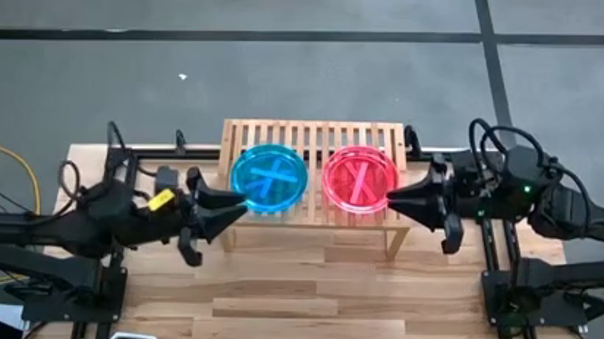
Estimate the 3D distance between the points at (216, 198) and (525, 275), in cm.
61.1
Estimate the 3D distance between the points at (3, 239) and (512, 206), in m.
0.77
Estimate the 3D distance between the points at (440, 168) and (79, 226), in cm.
58.0
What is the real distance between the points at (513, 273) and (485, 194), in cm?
32.3
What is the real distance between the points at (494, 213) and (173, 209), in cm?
47.7
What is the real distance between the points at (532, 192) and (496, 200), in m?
0.06
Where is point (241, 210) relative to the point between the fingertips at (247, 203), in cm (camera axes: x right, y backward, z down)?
-0.7, 1.5, 1.2
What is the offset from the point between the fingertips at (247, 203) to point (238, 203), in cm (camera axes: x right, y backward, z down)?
-1.5, -1.5, -0.1
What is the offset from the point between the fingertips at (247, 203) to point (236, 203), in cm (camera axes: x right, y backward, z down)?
-1.8, -1.5, -0.1
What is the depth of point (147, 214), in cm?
71.4
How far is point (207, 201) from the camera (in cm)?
74.3
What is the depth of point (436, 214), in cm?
68.3
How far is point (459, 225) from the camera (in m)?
0.64
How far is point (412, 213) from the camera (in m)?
0.71
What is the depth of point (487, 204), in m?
0.69
